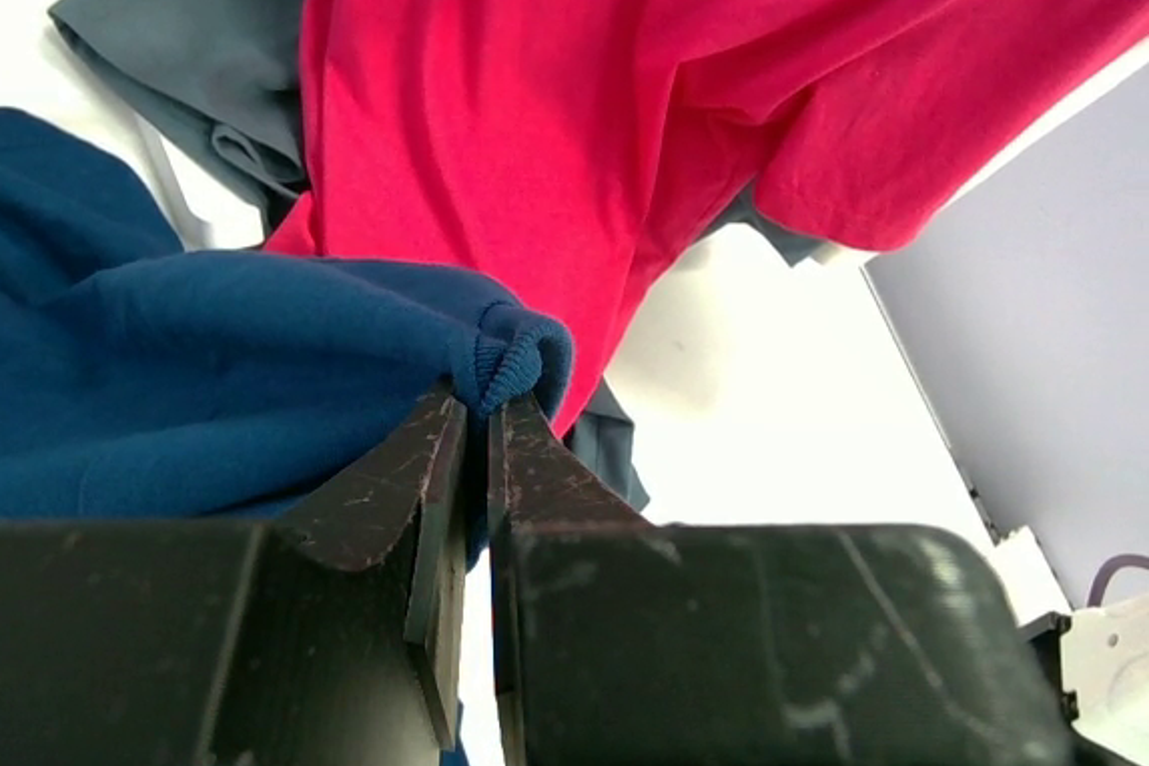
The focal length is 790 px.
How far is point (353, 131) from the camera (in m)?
0.386
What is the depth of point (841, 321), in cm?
67.6
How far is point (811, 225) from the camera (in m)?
0.411
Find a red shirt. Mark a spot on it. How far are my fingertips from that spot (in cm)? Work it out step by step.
Where the fingertips would meet: at (482, 391), depth ≈ 14.9 cm
Red shirt: at (584, 25), depth ≈ 40.3 cm
Ahead = object depth - fingertip depth = 40.3 - 14.9 = 25.4 cm
Right of the fingertips ≈ 4.3 cm
Down from the fingertips ≈ -16.1 cm
Straight-line distance = sqrt(ahead^2 + right^2 + down^2) = sqrt(25.4^2 + 4.3^2 + (-16.1)^2) = 30.4 cm
